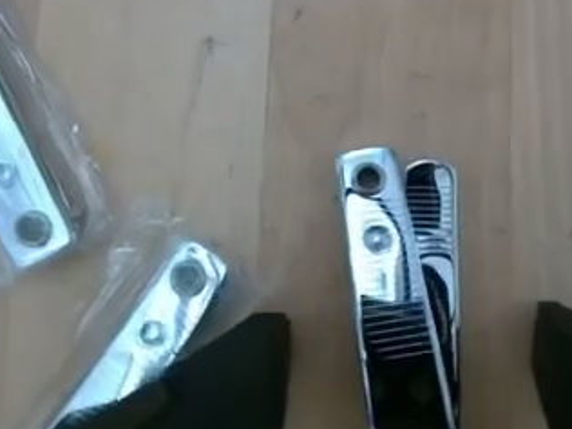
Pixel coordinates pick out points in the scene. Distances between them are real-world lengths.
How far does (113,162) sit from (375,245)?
0.157 feet

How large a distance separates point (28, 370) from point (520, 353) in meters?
0.08

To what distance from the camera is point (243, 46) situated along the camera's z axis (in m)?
0.10

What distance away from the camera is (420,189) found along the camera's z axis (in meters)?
0.09

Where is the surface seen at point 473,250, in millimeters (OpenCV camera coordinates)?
(31, 6, 92)

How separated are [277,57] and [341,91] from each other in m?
0.01

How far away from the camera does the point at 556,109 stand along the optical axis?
0.09 meters

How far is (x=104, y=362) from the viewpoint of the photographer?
0.10 meters

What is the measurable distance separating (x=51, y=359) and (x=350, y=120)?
0.07 meters

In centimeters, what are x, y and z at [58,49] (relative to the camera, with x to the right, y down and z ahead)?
(-3.9, -2.9, 10.7)

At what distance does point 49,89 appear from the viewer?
0.11 meters

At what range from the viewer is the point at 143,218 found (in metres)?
0.10

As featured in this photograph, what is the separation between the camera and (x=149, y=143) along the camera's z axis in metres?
0.10

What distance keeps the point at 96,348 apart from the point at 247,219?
35 millimetres

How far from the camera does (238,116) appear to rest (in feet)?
0.33

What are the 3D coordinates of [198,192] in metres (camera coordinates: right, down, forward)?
(-0.014, -0.004, 0.100)

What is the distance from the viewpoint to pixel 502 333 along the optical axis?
0.301 ft

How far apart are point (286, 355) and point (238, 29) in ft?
0.19
